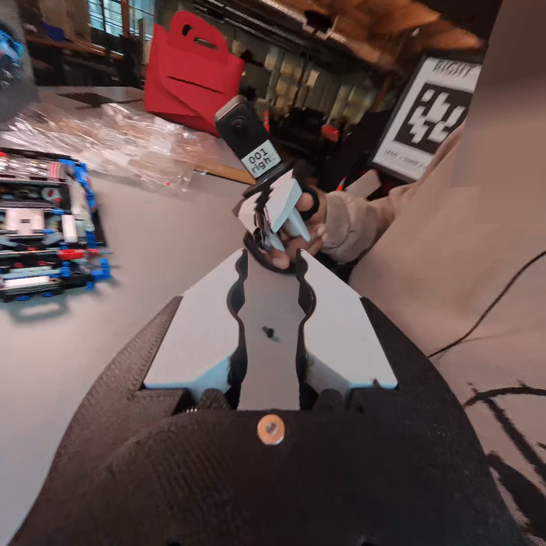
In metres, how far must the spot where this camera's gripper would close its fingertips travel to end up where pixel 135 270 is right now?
0.21

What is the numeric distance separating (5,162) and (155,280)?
0.20m

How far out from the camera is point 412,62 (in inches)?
190.32

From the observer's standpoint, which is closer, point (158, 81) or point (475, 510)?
point (475, 510)

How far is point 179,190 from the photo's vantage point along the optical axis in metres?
0.46

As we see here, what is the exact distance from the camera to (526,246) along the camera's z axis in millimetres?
186

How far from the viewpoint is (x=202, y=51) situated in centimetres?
76.6

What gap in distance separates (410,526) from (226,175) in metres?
0.71

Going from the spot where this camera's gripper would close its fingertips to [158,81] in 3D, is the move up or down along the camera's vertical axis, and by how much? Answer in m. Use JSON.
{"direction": "up", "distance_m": 0.645}

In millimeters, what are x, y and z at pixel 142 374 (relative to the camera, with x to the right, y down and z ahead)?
(-37, 29, 65)

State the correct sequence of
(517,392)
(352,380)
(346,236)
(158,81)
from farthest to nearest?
(158,81)
(346,236)
(517,392)
(352,380)

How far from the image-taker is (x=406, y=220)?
11.93 inches

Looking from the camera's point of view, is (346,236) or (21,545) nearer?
(21,545)

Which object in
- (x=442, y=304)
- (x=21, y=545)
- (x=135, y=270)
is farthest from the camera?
(x=135, y=270)

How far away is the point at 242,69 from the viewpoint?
2.737ft

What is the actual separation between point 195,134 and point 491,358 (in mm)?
679

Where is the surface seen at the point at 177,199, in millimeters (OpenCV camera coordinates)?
(-195, -151, 470)

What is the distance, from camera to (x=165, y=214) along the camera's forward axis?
16.17 inches

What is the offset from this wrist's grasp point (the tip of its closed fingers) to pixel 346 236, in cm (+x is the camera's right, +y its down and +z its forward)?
(10.7, -3.8, 18.1)

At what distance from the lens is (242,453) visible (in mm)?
47

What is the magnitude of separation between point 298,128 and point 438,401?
4917 millimetres

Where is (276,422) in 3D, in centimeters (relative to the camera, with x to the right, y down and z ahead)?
(0.1, 3.4, 5.2)

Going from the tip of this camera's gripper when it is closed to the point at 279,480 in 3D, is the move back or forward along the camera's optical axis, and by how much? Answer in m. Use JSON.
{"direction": "back", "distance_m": 0.110}

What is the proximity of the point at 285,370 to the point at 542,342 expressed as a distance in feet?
0.67

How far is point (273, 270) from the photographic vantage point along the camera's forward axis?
369 mm

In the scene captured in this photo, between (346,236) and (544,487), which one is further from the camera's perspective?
(346,236)
